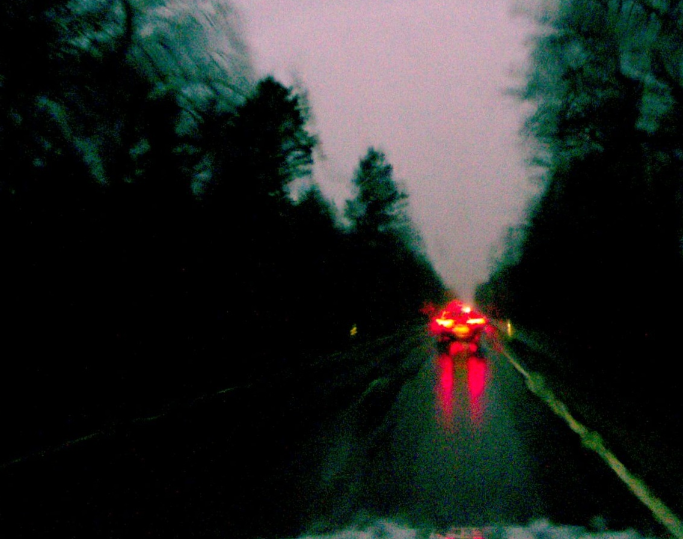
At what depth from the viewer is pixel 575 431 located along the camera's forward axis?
7.08 m

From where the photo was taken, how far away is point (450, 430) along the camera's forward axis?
7057 millimetres

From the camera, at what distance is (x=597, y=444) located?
19.9 ft

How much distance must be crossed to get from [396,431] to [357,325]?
25.6 m

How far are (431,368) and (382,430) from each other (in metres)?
14.4

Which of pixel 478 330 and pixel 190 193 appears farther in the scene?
pixel 190 193

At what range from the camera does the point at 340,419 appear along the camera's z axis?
27.3ft

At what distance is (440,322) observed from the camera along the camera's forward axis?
21.4m

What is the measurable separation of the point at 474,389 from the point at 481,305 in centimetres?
307

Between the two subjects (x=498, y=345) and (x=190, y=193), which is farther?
(x=190, y=193)

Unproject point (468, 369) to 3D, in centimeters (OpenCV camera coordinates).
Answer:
(468, 365, 2099)

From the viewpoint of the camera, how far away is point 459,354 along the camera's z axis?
836 inches

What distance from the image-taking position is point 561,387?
10.8m

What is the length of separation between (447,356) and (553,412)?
12.8 meters

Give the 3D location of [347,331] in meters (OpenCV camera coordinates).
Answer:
(0.40, 3.49, 32.92)

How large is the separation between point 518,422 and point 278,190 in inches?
794

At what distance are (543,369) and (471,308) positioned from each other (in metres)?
7.11

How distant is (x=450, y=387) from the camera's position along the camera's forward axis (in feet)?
69.2

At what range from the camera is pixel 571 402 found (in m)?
8.96

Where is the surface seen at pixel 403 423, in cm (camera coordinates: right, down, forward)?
(84, 207, 783)
